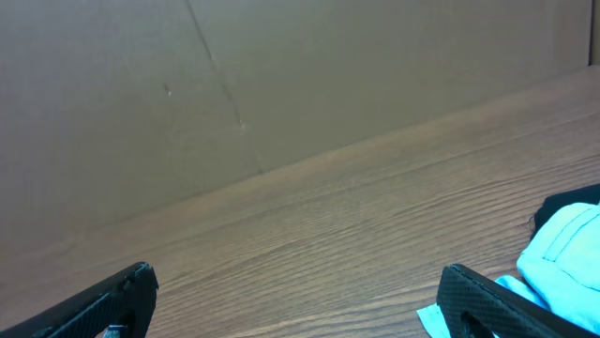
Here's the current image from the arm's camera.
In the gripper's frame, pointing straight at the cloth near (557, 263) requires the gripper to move down.
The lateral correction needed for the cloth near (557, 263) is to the right.
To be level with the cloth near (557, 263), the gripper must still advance 4.6 in.
